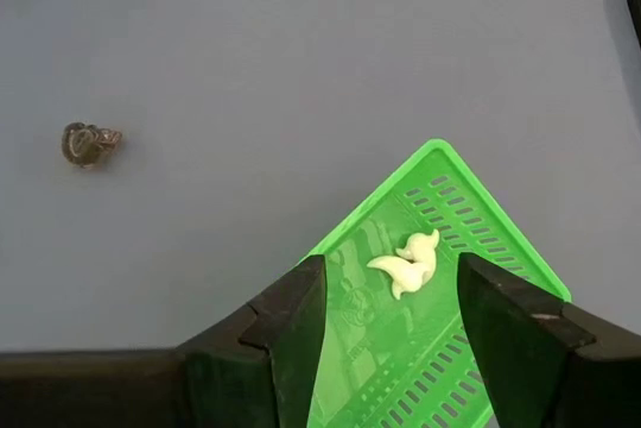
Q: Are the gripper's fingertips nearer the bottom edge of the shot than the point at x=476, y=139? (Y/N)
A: Y.
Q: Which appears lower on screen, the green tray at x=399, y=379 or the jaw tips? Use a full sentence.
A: The green tray at x=399, y=379 is lower in the picture.
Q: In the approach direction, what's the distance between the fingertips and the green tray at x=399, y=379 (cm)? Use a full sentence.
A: The remaining forward travel before the fingers are even with the green tray is 7.6 cm.
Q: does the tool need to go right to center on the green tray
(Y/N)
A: Y
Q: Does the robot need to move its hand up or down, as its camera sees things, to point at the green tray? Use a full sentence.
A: From the wrist cam's viewpoint, getting the tool on the green tray means going down.
